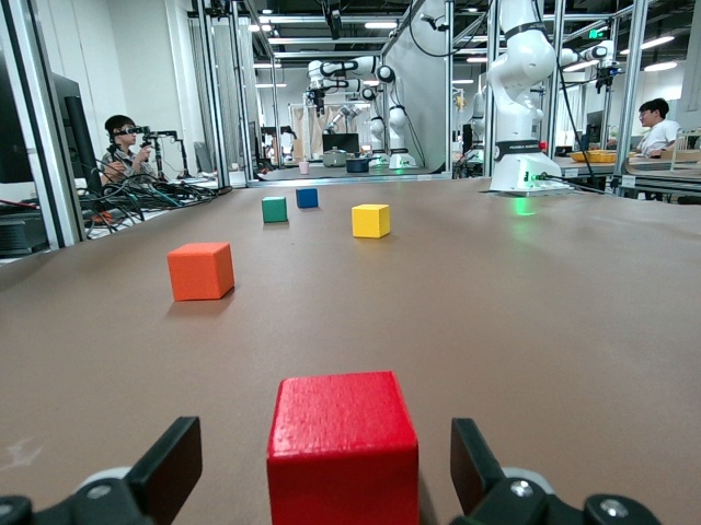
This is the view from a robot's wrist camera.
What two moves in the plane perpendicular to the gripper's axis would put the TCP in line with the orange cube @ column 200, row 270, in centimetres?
Go 14.2 cm left and 3.6 cm up.
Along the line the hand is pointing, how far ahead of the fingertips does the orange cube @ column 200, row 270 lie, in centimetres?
Estimated 26.0 cm.
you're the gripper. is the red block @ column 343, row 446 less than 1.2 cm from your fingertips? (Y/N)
N
